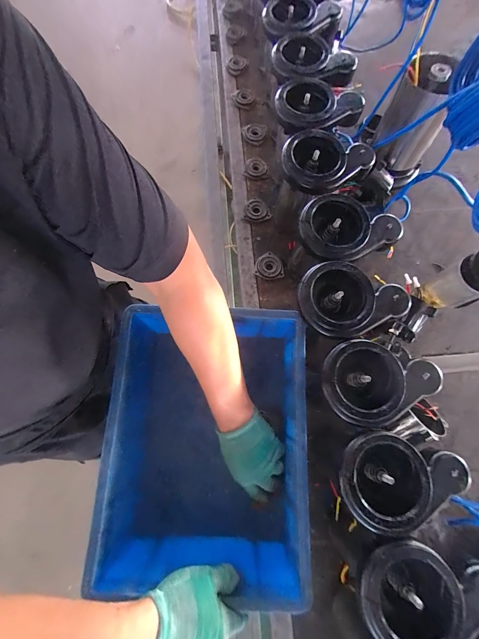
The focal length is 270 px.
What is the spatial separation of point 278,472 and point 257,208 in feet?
1.827

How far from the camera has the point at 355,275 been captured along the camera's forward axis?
0.430 metres

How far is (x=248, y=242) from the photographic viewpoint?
0.649m

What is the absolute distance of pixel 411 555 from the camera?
0.333 m

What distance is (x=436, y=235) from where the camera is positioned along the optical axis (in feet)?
2.103

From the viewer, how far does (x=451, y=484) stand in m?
0.353

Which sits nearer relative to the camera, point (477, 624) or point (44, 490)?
point (477, 624)

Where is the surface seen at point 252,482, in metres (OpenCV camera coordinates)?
(0.021, 0.258, 0.430)

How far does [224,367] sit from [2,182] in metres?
0.278

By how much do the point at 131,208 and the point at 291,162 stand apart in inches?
14.44

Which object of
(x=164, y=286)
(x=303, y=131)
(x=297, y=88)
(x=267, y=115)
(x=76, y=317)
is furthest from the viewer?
(x=267, y=115)

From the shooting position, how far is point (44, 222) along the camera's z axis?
229 mm

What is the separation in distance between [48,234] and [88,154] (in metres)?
0.083

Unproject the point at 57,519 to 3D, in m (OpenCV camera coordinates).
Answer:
(-0.648, 0.710, 0.966)

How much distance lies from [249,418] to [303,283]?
0.747 feet

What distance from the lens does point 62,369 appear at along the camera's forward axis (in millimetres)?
365

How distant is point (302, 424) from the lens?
39.6 centimetres

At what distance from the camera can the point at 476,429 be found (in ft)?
1.785

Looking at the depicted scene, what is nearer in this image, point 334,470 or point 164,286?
point 164,286

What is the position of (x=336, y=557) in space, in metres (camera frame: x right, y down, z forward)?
(0.172, 0.420, 0.479)

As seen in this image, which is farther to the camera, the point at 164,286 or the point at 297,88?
the point at 297,88

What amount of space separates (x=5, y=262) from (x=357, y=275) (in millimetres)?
431

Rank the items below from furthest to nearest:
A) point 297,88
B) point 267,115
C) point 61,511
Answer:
point 61,511, point 267,115, point 297,88
